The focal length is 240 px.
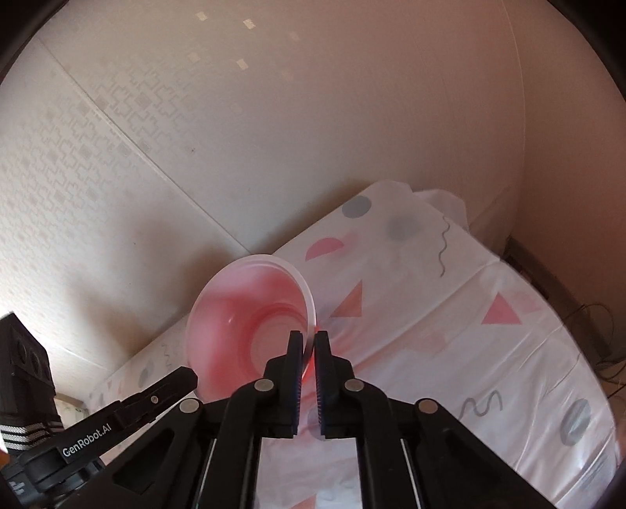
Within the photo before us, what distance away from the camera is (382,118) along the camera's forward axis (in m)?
0.231

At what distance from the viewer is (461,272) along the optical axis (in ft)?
0.431

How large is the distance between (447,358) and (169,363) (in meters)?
0.287

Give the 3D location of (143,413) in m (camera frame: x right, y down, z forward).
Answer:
(-0.098, 0.083, 0.100)

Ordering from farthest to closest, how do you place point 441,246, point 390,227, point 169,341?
point 169,341 → point 390,227 → point 441,246

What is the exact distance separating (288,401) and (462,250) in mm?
140

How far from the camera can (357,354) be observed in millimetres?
145

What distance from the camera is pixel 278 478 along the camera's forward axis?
0.121m

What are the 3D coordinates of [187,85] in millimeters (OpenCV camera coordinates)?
(-108, -169, 147)

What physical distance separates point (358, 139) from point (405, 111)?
0.260 ft

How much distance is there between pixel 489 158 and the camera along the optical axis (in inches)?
12.87

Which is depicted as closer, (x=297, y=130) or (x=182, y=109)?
(x=182, y=109)

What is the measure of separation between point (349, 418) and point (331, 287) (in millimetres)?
122

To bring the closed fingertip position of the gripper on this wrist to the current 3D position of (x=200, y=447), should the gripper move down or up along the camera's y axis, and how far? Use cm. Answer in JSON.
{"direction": "down", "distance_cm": 1.8}

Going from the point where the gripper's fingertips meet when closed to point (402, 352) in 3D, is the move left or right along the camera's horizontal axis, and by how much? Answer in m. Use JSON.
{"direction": "right", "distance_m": 0.054}

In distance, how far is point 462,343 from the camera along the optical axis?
0.111 m

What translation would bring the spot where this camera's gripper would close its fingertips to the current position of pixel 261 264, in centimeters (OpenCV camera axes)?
(-3.3, -4.2, 3.2)

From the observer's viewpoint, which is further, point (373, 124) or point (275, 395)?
point (373, 124)

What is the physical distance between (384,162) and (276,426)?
29.9cm

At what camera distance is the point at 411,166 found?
0.944 feet

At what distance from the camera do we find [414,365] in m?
0.122

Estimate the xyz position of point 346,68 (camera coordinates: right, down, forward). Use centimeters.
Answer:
(4.0, -21.2, 18.1)

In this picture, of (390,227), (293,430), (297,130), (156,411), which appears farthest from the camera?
(297,130)

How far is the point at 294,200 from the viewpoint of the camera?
0.270 metres

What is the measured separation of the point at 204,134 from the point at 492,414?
0.303 metres

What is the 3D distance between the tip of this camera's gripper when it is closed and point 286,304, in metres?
0.054

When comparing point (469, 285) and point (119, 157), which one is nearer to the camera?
point (469, 285)
